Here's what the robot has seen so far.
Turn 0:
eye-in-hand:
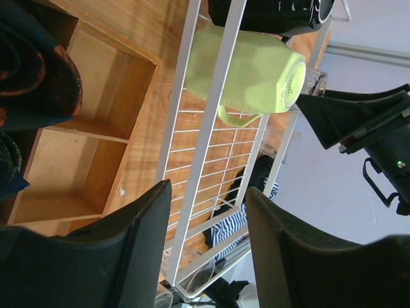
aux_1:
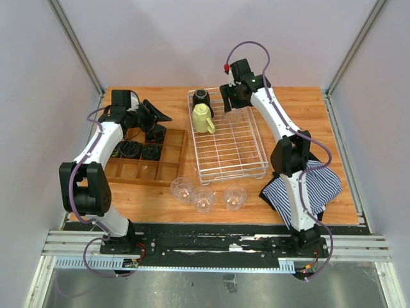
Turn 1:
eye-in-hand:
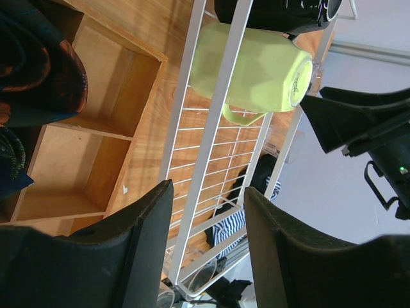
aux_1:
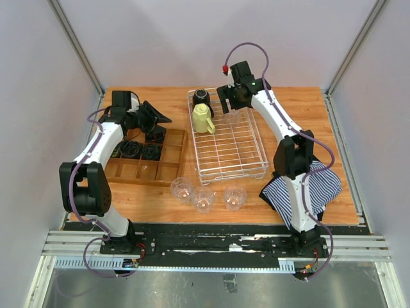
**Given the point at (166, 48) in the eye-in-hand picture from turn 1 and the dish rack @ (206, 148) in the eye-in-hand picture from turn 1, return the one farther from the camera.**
point at (166, 48) in the eye-in-hand picture from turn 1

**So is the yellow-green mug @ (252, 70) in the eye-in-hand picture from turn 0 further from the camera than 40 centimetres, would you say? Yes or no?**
no

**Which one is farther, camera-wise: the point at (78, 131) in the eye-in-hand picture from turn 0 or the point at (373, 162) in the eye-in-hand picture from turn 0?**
point at (373, 162) in the eye-in-hand picture from turn 0

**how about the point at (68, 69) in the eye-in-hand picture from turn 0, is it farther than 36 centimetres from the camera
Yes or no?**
no

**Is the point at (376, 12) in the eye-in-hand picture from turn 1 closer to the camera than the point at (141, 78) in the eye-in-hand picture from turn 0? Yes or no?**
no

